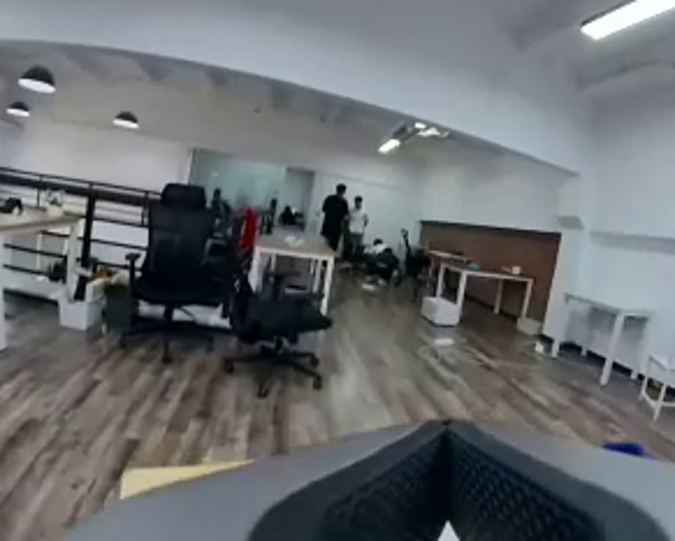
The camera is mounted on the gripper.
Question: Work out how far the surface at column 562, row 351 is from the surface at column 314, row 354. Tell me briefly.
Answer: roughly 2.95 m

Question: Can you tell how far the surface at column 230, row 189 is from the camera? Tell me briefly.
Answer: Maybe 6.10 m.

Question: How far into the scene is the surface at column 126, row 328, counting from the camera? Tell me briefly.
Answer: 2.70 m or so.

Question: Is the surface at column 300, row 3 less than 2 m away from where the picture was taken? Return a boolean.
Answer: False

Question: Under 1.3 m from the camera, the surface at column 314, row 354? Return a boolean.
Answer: False

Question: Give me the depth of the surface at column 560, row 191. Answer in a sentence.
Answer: I'd estimate 3.71 m.

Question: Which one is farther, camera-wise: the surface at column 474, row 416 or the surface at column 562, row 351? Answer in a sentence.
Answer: The surface at column 562, row 351 sits farther back.

